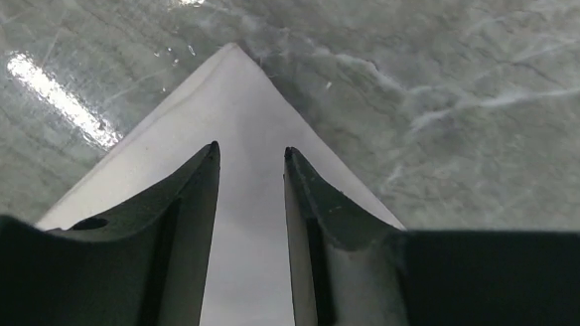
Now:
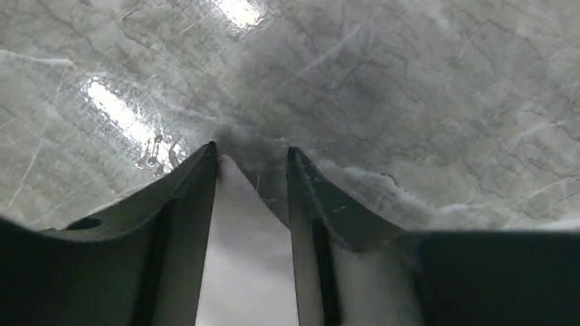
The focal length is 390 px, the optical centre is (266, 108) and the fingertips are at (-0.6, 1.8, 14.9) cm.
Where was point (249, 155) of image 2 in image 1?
[257, 43]
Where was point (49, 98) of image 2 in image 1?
out of view
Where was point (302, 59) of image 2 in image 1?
out of view
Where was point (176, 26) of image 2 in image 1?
out of view
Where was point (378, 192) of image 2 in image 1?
[363, 76]
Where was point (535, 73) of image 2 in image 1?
out of view
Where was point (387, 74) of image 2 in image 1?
out of view
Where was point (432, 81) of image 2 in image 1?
out of view
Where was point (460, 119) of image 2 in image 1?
[427, 14]
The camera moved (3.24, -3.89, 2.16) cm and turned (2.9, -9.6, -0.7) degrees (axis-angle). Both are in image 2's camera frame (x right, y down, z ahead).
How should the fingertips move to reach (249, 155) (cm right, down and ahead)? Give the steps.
Match in image 1: (257, 43)
Lens distortion: small
Corrected for the turn = (257, 43) rotated by (-2.9, 9.6, 0.7) degrees = (323, 63)
Parallax in y = 63 − 155 = -92 px
Pixels from centre = 63 − 108 = -45 px
Depth = (focal length × move down − pixels from centre × move ahead) ÷ parallax = (390 × (-3.89) − (-45) × 2.16) ÷ (-92) = (-1517.1 − (-97.2)) ÷ (-92) = -1419.9 ÷ (-92) = 15.4 cm
Right of the camera = (x − centre x) × depth ÷ focal length = (249 − 266) × 15.4 ÷ 390 = -0.7 cm
Down from the camera = (y − centre y) × depth ÷ focal length = (155 − 108) × 15.4 ÷ 390 = 1.9 cm
Offset = (right, down, depth) − fingertips = (-0.7, 1.9, 15.4) − (-0.6, 1.8, 14.9) = (-0.1, 0.1, 0.5) cm
Between the fingers? yes
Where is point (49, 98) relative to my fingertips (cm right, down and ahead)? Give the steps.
Match in image 1: out of view, so can't triangulate
Depth by eye ≈ 15.4 cm
Right of the camera = (x − centre x) × depth ÷ focal length = (49 − 266) × 15.4 ÷ 390 = -8.6 cm
Down from the camera = (y − centre y) × depth ÷ focal length = (98 − 108) × 15.4 ÷ 390 = -0.4 cm
Offset = (right, down, depth) − fingertips = (-8.6, -0.4, 15.4) − (-0.6, 1.8, 14.9) = (-8.0, -2.2, 0.5) cm
Between the fingers? no
